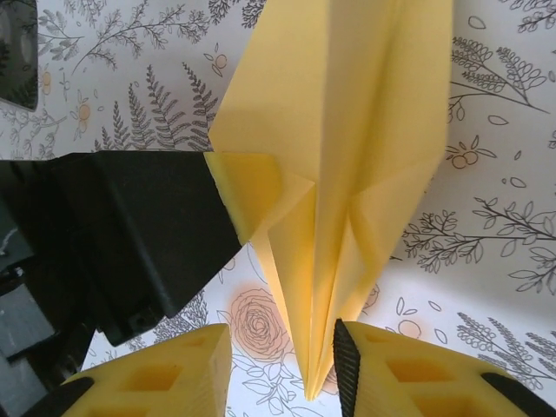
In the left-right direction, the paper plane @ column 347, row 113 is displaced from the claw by 0.024 meters to the right.
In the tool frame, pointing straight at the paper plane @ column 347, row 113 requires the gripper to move up.
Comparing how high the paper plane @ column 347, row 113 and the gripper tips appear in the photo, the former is higher.
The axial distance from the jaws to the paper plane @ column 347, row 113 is 0.058 meters.
